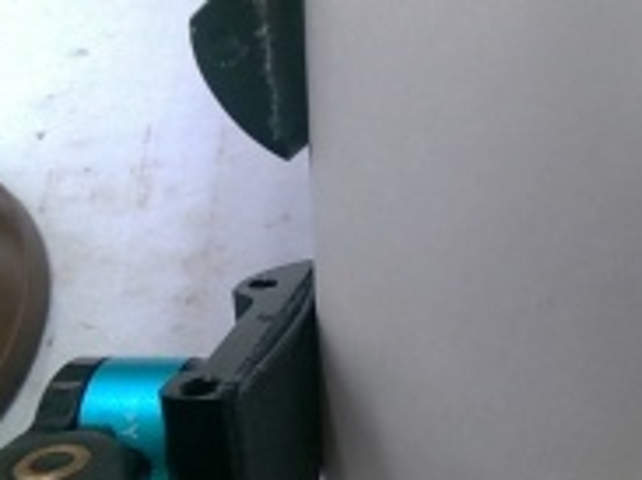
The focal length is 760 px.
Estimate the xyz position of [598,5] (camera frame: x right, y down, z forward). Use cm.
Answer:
(2.0, -1.7, 5.5)

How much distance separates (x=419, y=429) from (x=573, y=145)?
0.102ft

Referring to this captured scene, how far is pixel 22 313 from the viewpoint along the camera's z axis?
0.214 m

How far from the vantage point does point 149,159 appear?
243 millimetres

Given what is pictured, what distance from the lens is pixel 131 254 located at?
8.95 inches

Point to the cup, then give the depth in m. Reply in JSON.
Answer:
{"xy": [580, 289], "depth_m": 0.060}

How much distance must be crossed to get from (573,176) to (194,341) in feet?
0.537

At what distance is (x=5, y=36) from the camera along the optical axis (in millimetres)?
280

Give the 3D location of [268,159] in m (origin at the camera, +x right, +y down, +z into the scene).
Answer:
(-0.014, -0.023, 0.234)

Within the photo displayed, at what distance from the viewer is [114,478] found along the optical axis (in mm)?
66

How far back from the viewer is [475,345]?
0.214ft

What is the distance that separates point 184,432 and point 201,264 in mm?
151

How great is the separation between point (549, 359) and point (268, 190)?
0.563ft

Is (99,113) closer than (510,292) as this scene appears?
No

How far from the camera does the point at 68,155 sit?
0.249 m

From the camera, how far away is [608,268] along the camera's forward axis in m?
0.059

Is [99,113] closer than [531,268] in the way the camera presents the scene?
No

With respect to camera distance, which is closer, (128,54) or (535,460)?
(535,460)
